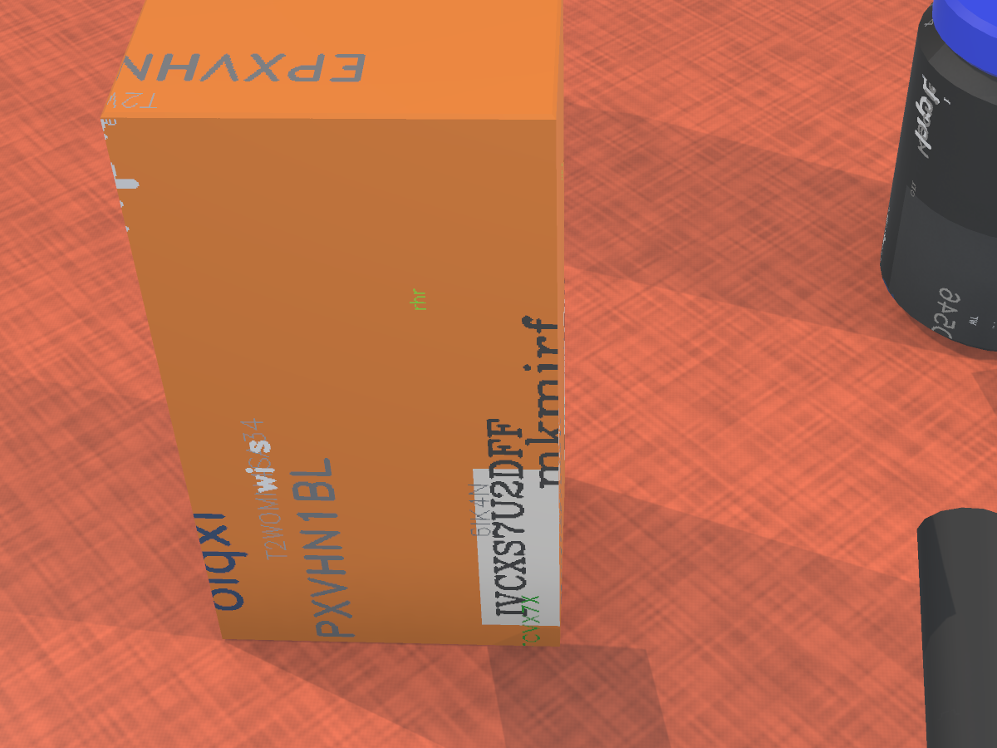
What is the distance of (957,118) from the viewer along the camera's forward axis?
18.72 inches

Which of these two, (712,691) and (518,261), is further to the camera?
(712,691)

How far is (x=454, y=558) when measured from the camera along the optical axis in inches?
16.71

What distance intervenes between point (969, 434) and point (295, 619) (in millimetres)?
209

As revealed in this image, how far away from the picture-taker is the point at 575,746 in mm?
426

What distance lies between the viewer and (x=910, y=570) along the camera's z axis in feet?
1.522

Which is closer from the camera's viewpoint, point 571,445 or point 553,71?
point 553,71

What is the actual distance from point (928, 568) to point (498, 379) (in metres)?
0.107

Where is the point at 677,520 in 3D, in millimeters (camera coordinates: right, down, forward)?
(52, 42, 480)

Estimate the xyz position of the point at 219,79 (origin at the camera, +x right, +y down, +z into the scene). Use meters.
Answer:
(-0.057, -0.060, 0.342)

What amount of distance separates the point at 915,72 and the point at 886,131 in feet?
0.400

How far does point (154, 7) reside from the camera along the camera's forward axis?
0.363 metres

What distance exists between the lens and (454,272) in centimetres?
35.8

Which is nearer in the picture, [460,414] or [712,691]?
[460,414]

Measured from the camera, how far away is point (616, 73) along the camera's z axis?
2.121 feet

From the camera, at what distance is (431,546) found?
422mm

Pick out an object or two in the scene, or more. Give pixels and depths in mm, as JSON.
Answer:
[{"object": "box", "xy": [357, 306], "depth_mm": 367}]

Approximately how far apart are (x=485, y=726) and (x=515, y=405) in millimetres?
96
